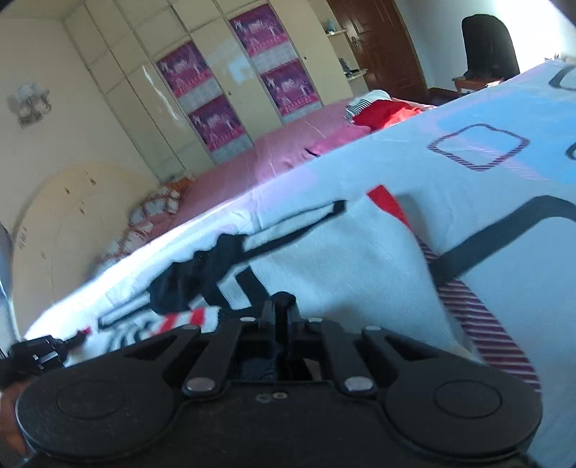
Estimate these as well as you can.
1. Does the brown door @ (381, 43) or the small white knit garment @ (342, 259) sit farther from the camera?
The brown door.
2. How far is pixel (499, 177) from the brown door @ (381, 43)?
Approximately 127 inches.
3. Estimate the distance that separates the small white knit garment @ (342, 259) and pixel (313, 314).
Approximately 2 inches.
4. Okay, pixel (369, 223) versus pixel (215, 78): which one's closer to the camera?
Pixel (369, 223).
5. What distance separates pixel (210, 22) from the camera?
Approximately 65 inches.
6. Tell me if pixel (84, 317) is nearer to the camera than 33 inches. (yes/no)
Yes.
